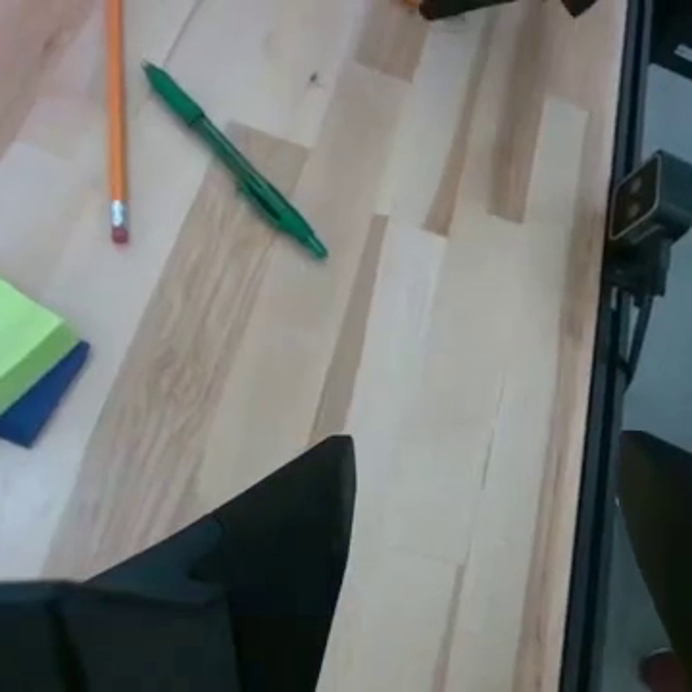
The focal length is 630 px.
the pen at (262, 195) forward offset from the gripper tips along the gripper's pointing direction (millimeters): 239
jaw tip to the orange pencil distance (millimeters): 282
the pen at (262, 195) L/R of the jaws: left
